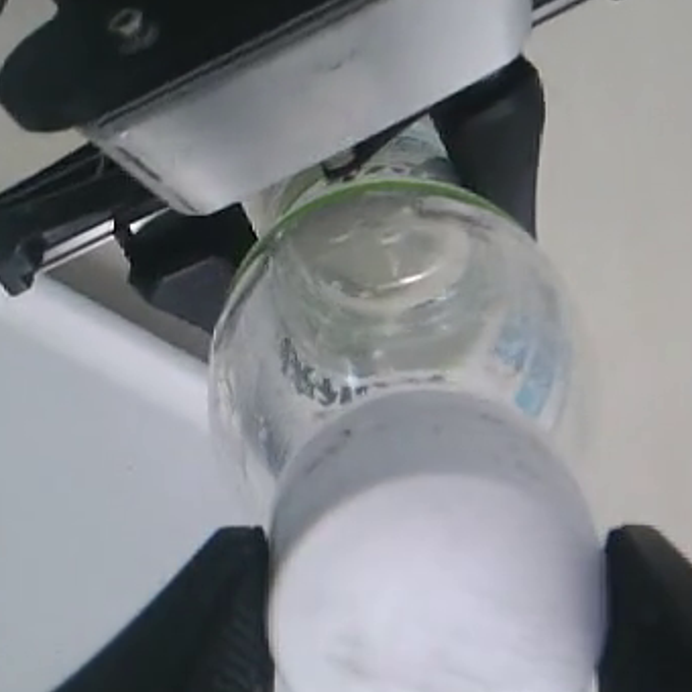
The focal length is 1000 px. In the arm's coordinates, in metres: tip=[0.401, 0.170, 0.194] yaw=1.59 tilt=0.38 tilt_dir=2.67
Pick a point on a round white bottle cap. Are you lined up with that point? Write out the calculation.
Round white bottle cap: pixel (430, 609)
Where the gripper would land: (297, 409)
Offset right in the image ~ -0.007 m, after correcting for the viewing angle (in raw pixels, the point is right of the landing spot)
Offset up in the image ~ 0.007 m, after correcting for the viewing angle (in raw pixels, the point is below the landing spot)
Image right, in the arm's axes = (cos(yaw), sin(yaw)) = (cos(1.59), sin(1.59)) = (-0.019, 1.000)
Image up, in the arm's axes = (-sin(yaw), cos(yaw)) = (-1.000, -0.019)
Move = offset right * image right + offset up * image up = -0.007 * (-0.019, 1.000) + 0.007 * (-1.000, -0.019) = (-0.007, -0.007) m
New position = tip + move = (0.401, 0.170) + (-0.007, -0.007) = (0.394, 0.163) m
Length of the move = sqrt((-0.007)**2 + (-0.007)**2) = 0.010 m
Lined up (within 0.02 m)? 0.010 < 0.02, so yes
